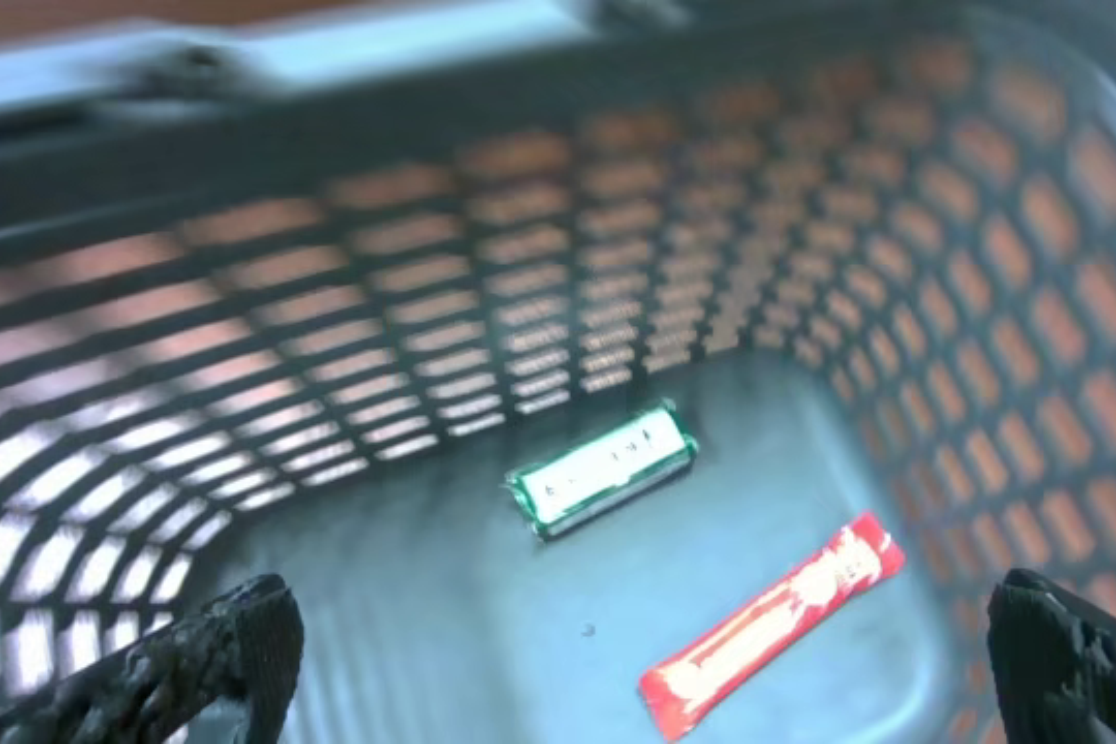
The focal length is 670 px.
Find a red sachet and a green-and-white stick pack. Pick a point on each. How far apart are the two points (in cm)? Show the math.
Red sachet: at (771, 625), depth: about 33.7 cm
Green-and-white stick pack: at (602, 470), depth: about 34.2 cm
Offset across the image: about 11.5 cm
Depth offset = 34.2 - 33.7 = 0.5 cm
Total distance = sqrt(offset across the image^2 + depth offset^2) = sqrt(11.5^2 + 0.5^2) = 11.5 cm
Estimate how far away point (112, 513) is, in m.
0.256
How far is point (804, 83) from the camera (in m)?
0.199
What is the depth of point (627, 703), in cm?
32.7
